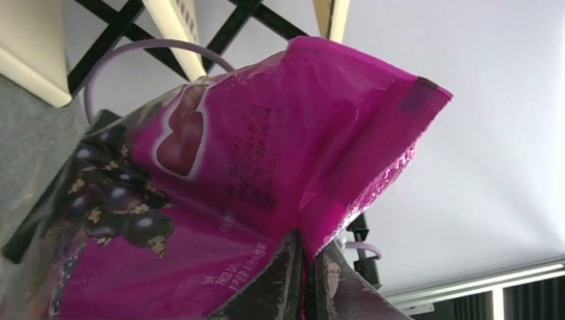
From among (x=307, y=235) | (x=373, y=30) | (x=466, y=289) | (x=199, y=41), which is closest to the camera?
(x=307, y=235)

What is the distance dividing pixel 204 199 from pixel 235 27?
0.60m

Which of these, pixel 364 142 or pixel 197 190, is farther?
pixel 197 190

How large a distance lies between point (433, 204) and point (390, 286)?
0.656 feet

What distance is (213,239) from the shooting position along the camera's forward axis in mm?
149

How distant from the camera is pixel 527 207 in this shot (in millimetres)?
920

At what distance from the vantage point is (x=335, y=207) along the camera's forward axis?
5.21 inches

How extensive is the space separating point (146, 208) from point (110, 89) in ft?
2.38

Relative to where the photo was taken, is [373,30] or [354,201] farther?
[373,30]

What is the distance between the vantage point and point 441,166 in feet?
2.94

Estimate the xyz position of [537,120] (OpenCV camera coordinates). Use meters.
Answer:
(0.526, -0.081, 0.886)

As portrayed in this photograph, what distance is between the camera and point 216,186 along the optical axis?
154 mm

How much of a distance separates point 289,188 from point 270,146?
0.01 m

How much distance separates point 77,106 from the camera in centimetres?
77.8

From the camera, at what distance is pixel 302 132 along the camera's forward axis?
0.14 metres

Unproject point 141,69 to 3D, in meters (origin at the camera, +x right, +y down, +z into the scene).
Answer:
(-0.250, -0.160, 0.823)

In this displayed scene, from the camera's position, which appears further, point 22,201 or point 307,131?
point 22,201

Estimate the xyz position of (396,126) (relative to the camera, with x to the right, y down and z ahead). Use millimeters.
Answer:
(34, -10, 130)

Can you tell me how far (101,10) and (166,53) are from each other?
0.416 feet

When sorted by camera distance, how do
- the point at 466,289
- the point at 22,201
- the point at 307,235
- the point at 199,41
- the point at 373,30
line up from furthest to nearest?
1. the point at 466,289
2. the point at 373,30
3. the point at 199,41
4. the point at 22,201
5. the point at 307,235

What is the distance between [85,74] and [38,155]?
15.2 centimetres

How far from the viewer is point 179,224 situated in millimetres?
155

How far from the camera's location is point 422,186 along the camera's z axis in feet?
2.96
